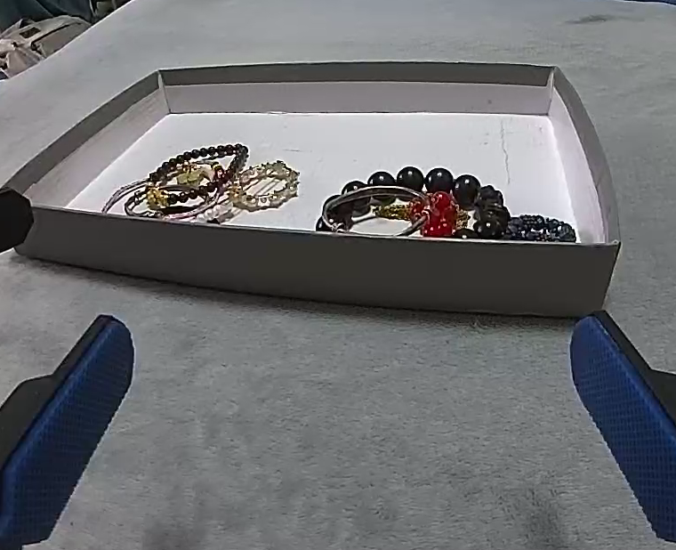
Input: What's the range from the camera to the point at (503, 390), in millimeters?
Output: Its depth is about 183 mm.
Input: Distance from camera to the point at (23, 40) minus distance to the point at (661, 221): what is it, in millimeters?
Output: About 1260 mm further away.
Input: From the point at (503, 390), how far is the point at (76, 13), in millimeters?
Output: Straight line: 2290 mm.
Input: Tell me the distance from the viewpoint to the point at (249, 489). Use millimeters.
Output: I'd say 161 mm.
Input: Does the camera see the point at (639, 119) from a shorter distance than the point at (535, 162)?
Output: no
